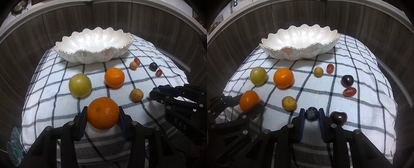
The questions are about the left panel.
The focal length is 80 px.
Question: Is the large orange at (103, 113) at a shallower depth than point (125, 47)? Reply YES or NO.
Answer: YES.

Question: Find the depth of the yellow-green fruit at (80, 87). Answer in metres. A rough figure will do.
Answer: 0.14 metres.

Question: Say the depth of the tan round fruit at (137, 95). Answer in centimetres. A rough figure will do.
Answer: 14 centimetres.

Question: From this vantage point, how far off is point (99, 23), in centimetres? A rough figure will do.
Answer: 54 centimetres.

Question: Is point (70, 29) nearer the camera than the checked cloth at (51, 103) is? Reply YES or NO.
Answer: NO.

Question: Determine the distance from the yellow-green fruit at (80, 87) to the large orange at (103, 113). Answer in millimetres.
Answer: 72 millimetres.

